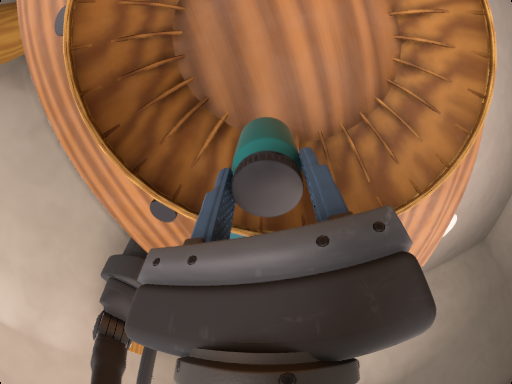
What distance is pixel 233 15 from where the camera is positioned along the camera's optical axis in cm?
16.4

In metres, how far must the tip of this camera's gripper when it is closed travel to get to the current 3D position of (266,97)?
0.134

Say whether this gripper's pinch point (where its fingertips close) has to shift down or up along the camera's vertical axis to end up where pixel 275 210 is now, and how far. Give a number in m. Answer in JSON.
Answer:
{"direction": "down", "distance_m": 0.033}

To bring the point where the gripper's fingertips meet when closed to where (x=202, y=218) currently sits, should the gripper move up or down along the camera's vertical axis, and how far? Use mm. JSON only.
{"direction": "down", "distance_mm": 35}

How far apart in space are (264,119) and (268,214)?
0.088 metres

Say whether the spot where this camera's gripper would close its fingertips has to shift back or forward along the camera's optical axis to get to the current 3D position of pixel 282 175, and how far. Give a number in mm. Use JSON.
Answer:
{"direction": "back", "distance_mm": 33}

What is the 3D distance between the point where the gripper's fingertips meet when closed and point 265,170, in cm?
3.5

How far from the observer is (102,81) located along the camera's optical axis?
13.9 centimetres

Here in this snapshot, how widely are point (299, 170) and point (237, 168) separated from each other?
0.141 ft

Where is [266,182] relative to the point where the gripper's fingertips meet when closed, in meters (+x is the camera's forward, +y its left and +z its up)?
(-0.029, 0.002, -0.013)

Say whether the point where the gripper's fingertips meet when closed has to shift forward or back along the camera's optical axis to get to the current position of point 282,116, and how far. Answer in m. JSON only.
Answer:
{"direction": "forward", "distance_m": 0.097}

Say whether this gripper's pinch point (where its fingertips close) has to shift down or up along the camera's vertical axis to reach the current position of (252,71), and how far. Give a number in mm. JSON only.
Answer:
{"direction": "up", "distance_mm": 135}

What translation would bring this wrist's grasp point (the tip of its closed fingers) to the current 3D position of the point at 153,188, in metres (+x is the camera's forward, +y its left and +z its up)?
(0.034, 0.119, -0.016)

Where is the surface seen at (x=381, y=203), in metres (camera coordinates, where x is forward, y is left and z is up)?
(0.209, -0.160, -0.015)

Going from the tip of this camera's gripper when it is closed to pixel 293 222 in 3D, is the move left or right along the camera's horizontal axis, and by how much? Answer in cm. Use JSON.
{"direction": "right", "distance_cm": 3.8}

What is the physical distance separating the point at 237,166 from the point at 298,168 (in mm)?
42

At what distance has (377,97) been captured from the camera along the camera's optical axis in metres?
0.215

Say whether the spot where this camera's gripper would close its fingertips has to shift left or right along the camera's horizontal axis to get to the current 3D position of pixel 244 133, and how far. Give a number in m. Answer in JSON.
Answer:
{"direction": "left", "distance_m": 0.019}

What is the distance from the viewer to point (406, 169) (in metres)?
0.203

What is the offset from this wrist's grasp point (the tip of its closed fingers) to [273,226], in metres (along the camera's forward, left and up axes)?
(0.077, -0.012, -0.061)
